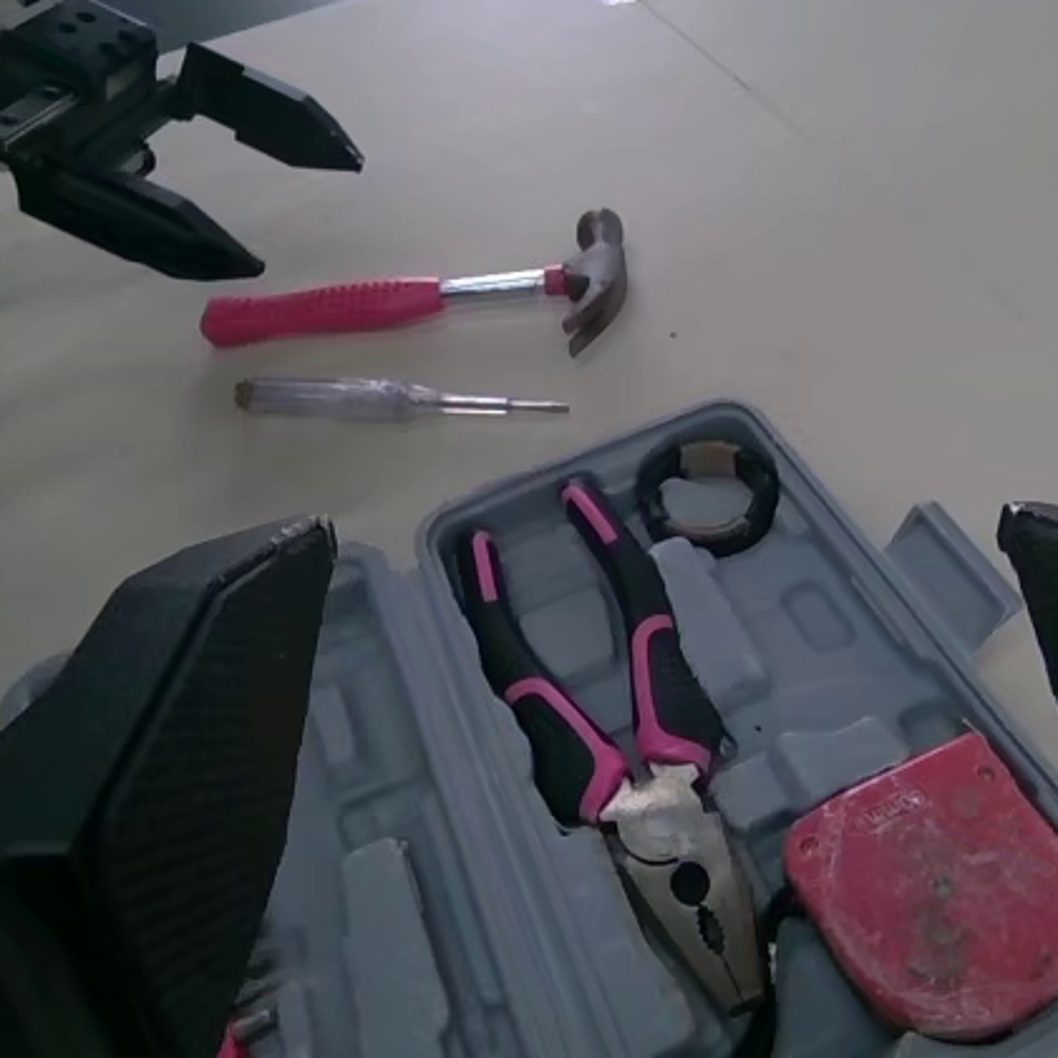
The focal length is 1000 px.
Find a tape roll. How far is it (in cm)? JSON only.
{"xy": [709, 482], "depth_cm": 32.4}
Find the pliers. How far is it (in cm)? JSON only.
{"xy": [666, 681], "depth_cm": 26.1}
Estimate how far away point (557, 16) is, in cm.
62.6
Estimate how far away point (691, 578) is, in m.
0.290
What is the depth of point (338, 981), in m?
0.230
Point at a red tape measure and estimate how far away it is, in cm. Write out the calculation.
Pixel: (935, 910)
Opposite edges: (841, 964), (1051, 829)
Size in the image = √((1051 - 841)² + (964 - 829)²) = 250 px
Real size ≈ 5.8 cm
Depth = focal length · real size / size in the image = 1000 · 5.8 / 250 = 23.2 cm
